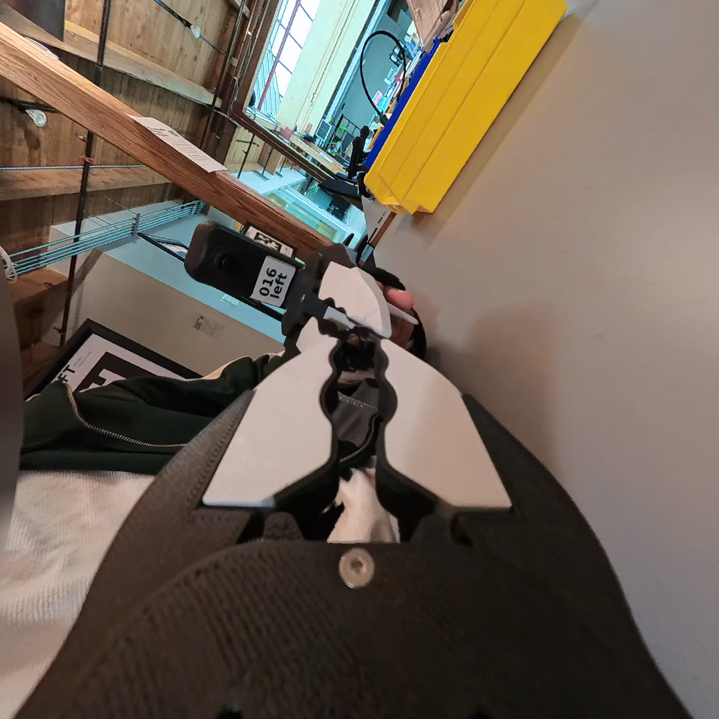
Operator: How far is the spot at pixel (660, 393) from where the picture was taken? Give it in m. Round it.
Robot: Depth: 0.12 m.
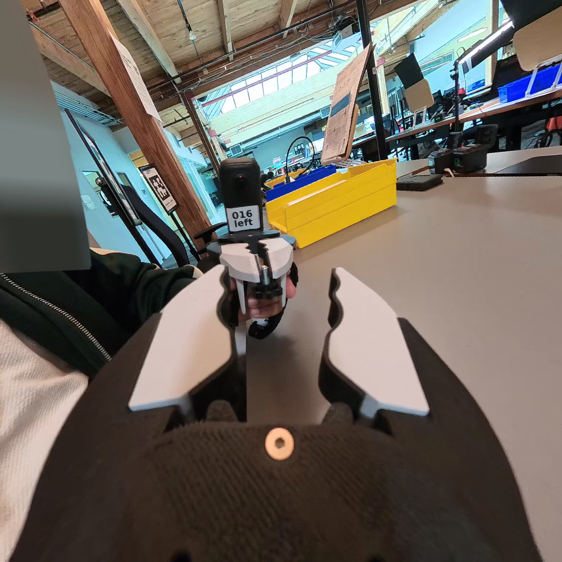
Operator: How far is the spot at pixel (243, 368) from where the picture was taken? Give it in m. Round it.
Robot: Depth: 0.29 m.
